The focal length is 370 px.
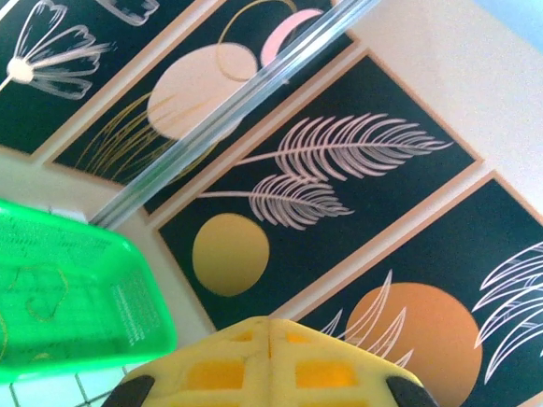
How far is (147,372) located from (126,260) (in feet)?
2.37

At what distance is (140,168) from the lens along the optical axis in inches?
33.03

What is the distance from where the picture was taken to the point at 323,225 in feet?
2.46

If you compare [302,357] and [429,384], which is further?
[429,384]

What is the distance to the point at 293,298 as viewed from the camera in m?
0.75

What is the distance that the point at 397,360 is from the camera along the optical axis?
2.201 feet

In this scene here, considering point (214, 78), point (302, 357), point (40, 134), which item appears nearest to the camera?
point (302, 357)

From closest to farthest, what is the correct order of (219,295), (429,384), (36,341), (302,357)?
(302,357), (36,341), (429,384), (219,295)

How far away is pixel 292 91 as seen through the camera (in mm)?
815

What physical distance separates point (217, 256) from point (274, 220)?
15.1cm

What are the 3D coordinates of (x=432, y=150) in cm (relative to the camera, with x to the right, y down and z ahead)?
(30.5, -10.0, 70.9)

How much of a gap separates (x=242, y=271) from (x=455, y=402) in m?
0.45

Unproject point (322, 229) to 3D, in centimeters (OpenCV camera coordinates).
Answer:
(10.3, 5.2, 75.0)

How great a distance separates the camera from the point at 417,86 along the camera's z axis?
0.74 m

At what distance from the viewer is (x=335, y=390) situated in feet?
0.20

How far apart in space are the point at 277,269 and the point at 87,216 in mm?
469

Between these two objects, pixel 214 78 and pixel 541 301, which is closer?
pixel 541 301

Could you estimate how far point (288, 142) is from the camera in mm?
802

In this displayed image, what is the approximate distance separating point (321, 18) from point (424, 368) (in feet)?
2.34

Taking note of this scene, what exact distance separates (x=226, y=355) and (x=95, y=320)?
2.247 ft

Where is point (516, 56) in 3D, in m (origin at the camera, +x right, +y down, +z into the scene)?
(0.453, -0.272, 0.691)

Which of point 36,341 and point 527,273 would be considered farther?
point 527,273

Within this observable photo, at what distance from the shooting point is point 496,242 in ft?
2.14
